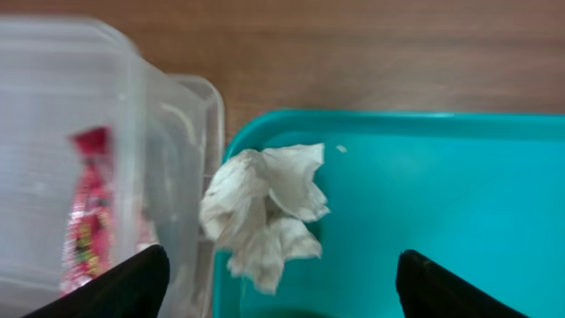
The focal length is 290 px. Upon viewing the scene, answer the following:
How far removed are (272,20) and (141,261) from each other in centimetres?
18.4

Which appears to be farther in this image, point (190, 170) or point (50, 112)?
point (50, 112)

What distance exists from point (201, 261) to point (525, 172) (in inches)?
8.65

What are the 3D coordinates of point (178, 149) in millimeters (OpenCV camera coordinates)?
(-79, -7, 220)

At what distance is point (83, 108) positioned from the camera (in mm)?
237

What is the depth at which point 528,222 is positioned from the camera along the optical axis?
17.3 centimetres

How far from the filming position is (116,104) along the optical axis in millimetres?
231

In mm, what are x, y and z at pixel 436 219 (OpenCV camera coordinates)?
(99, 39, 184)

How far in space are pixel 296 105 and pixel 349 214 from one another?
0.272 ft

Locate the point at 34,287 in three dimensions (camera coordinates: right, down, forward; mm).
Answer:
(-214, 110, 248)

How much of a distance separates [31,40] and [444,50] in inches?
12.36

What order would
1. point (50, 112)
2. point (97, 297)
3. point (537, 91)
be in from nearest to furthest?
1. point (97, 297)
2. point (537, 91)
3. point (50, 112)

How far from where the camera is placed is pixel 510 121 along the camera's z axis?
0.549 feet

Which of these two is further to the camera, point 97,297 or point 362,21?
point 362,21

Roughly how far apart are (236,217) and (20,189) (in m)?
0.22

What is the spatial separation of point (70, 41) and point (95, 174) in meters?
0.12

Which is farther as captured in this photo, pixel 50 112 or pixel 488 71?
pixel 50 112

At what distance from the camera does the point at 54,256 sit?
0.802 ft

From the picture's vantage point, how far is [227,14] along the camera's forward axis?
0.22 m

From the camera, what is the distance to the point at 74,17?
242mm

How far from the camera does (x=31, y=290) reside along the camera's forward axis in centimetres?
24.8

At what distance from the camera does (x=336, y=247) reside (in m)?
0.20

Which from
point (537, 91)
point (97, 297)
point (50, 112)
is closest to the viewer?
point (97, 297)
